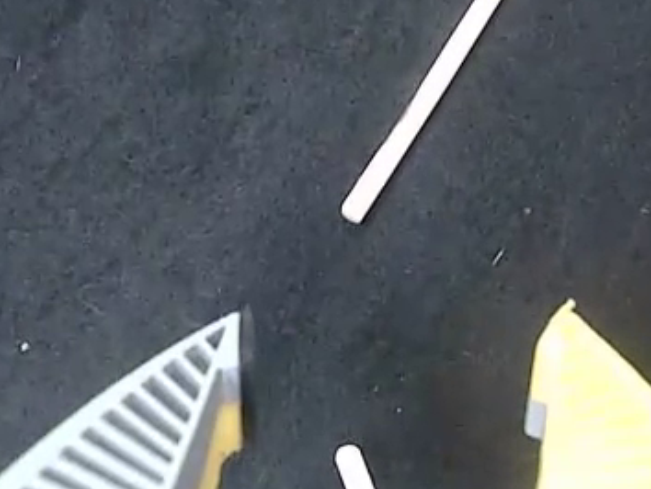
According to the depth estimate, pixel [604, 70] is 22 centimeters from the camera.
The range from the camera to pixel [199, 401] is 11 centimeters.
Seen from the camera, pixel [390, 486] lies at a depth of 19 centimeters.
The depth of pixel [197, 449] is 11 centimeters.
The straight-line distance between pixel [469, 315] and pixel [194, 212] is 7 centimeters.
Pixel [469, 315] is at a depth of 20 centimeters.
